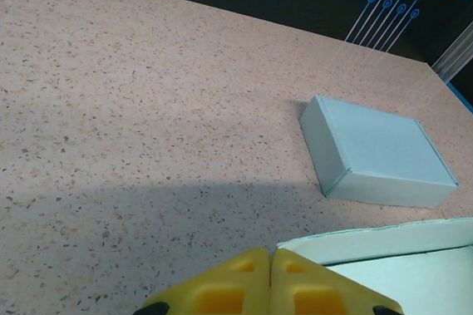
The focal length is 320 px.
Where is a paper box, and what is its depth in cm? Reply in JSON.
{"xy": [374, 156], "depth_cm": 31.4}
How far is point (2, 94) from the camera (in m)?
0.241
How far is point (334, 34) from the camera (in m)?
0.579
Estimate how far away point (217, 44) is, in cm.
41.0
